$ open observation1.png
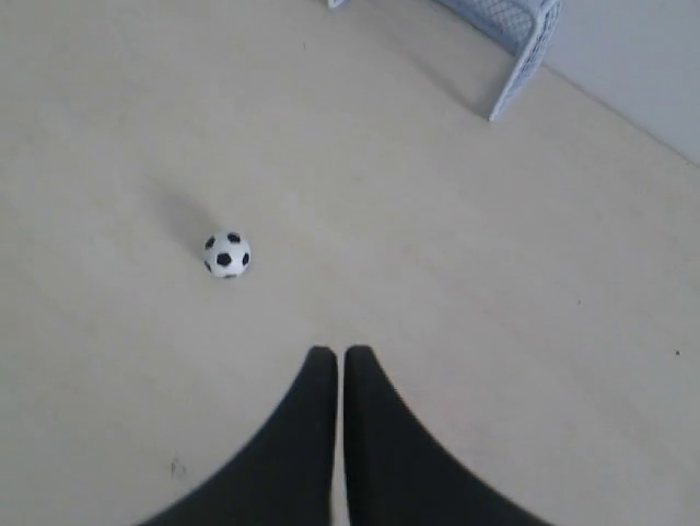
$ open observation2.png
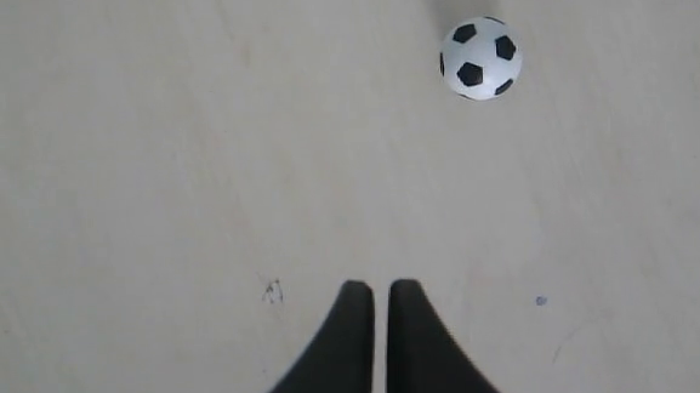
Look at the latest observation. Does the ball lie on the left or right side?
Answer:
Right
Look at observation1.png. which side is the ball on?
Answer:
Left
